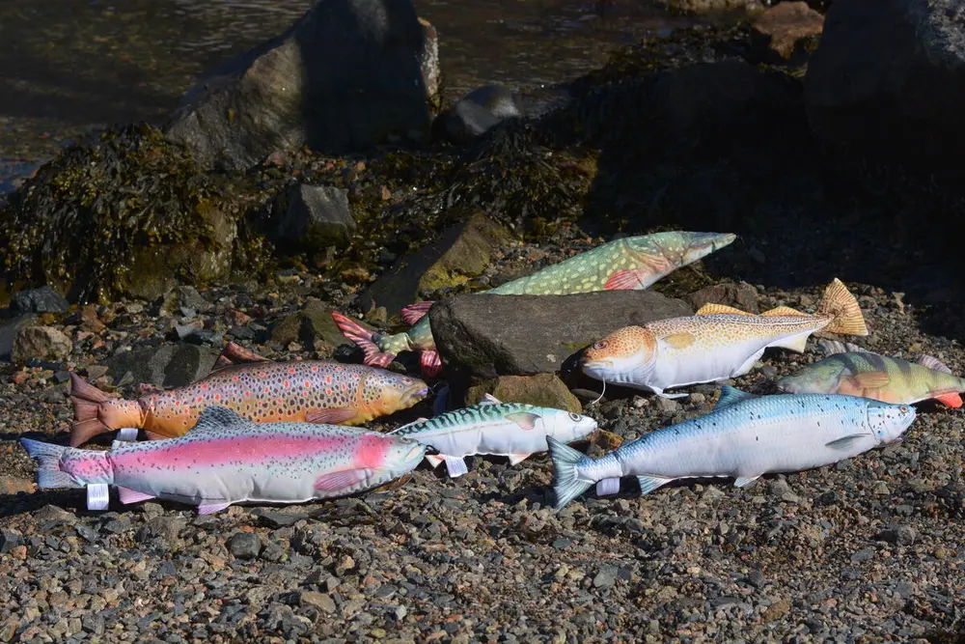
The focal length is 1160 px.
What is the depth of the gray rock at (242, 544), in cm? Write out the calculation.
Edges: (227, 545), (261, 545)
Physical size ≈ 14.7 cm
Apparent size = 261 − 227 = 34 px
Distance = focal length × physical size / apparent size = 1160 × 14.7 / 34 = 501.5 cm
